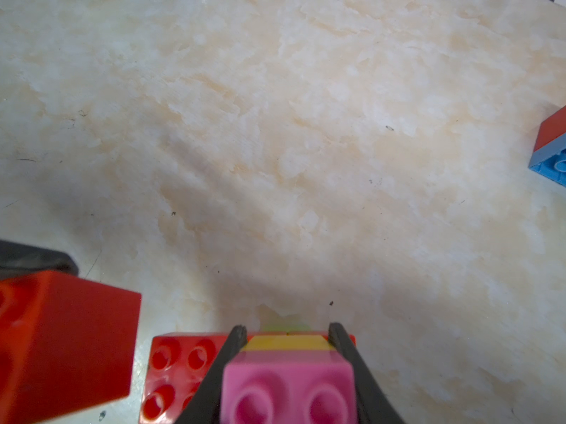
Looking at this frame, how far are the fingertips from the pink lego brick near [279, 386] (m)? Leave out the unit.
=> 0.042
